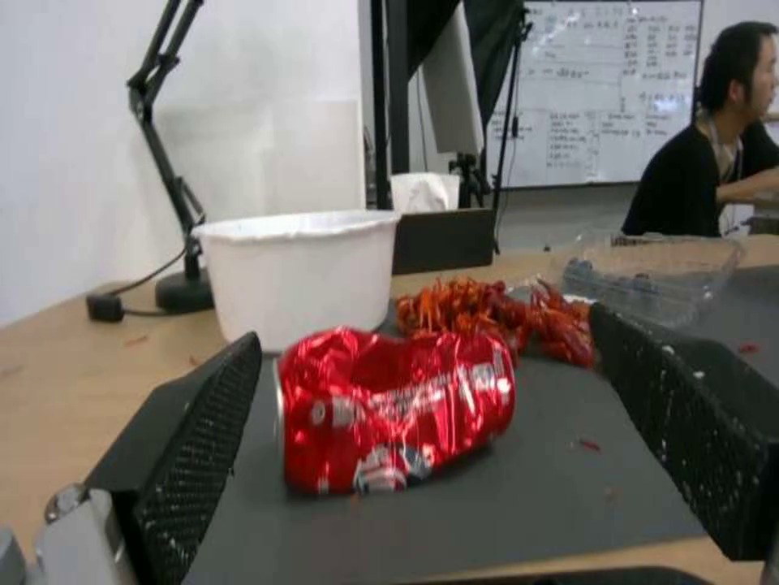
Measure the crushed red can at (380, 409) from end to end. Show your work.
Real span ≈ 12.6 cm
Edges: (279, 413), (513, 404)
Span in pixels = √((513 − 279)² + (413 − 404)²) = 234 px
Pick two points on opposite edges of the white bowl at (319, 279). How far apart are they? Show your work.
Real span ≈ 17.7 cm
Edges: (213, 288), (390, 274)
Span in pixels = √((390 − 213)² + (288 − 274)²) = 178 px
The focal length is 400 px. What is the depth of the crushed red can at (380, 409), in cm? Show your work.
Depth = focal length × real span ÷ span in pixels = 400 × 12.6 ÷ 234 = 21.5 cm
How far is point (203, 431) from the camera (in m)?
0.09
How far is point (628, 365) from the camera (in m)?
0.10
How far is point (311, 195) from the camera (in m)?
0.72
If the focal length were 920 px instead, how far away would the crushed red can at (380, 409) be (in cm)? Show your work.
Depth = focal length × real span ÷ span in pixels = 920 × 12.6 ÷ 234 = 49.5 cm
